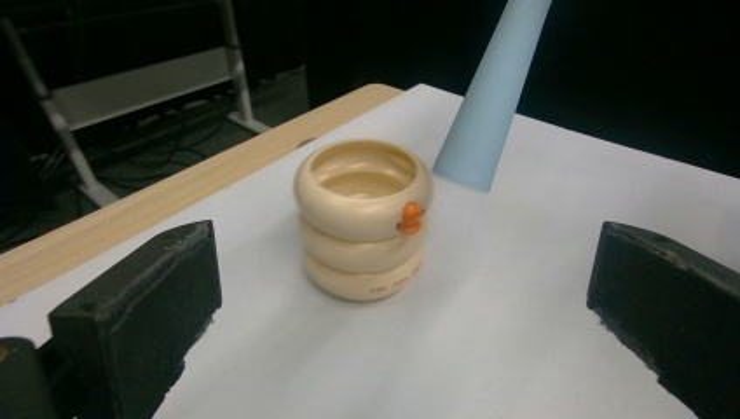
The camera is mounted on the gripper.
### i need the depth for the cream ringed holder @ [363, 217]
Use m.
It's 0.248 metres away.

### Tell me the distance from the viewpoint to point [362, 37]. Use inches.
Maybe 53.6 inches.

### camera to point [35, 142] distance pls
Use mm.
It's about 1358 millimetres away.

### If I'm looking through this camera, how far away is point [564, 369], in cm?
Roughly 26.8 centimetres from the viewpoint.

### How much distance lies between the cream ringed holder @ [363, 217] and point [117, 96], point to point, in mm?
My estimate is 1610 millimetres.

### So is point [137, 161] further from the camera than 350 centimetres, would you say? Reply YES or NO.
NO

